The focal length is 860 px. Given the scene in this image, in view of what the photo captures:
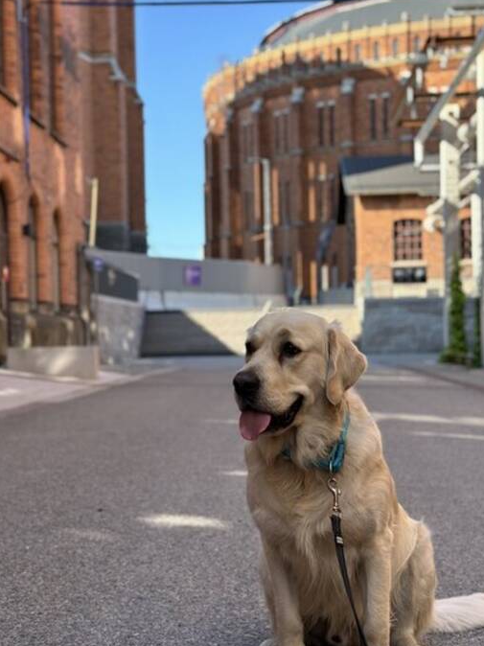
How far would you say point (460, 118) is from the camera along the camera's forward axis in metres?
28.1

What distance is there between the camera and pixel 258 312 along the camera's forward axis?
43.2 meters

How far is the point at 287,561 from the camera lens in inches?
108

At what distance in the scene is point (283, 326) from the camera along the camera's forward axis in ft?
8.99

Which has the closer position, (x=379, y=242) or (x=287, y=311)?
(x=287, y=311)

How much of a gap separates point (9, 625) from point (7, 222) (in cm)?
2005

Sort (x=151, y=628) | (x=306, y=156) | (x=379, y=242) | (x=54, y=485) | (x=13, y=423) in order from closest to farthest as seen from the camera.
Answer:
(x=151, y=628), (x=54, y=485), (x=13, y=423), (x=379, y=242), (x=306, y=156)

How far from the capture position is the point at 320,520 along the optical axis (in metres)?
2.65

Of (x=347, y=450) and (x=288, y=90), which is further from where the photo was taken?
(x=288, y=90)

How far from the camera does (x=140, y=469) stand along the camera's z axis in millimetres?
7379

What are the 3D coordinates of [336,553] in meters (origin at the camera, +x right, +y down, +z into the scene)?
(0.29, 0.71, 2.66)

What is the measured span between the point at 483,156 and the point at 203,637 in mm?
20082

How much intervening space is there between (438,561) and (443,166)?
2457cm

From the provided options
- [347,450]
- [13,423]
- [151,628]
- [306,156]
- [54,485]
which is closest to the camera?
[347,450]

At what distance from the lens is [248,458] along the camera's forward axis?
9.27 ft

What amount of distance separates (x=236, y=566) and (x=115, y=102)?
5007cm

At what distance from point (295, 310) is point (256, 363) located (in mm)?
243

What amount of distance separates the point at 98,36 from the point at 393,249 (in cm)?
2221

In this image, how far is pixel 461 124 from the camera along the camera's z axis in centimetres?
2890

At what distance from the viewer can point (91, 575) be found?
4128mm

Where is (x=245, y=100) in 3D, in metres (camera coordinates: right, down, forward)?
(0.32, -18.68, 72.44)

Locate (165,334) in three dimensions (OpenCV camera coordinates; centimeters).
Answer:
(-368, 53, 4134)
